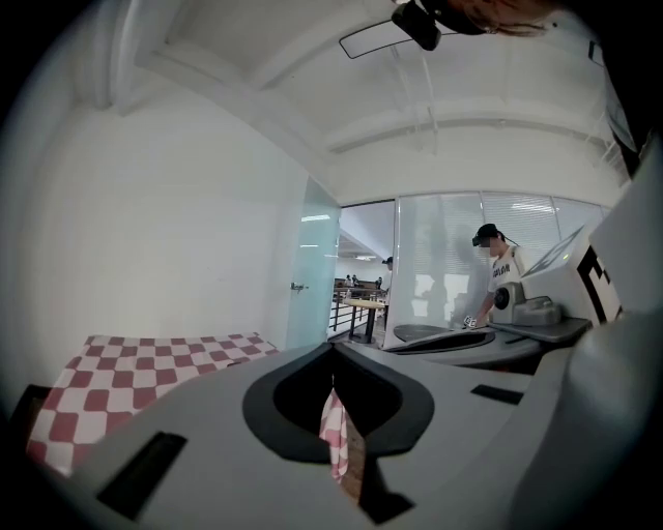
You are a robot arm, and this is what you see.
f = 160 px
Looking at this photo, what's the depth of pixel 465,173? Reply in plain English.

Approximately 1.51 m.

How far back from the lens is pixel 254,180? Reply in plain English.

Roughly 1.28 m.

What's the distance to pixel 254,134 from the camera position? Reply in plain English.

Close to 1.19 m.

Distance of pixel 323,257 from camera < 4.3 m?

Yes.

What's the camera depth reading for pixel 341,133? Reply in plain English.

The depth is 2.14 m.

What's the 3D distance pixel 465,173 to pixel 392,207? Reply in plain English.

They're about 1.16 m apart.

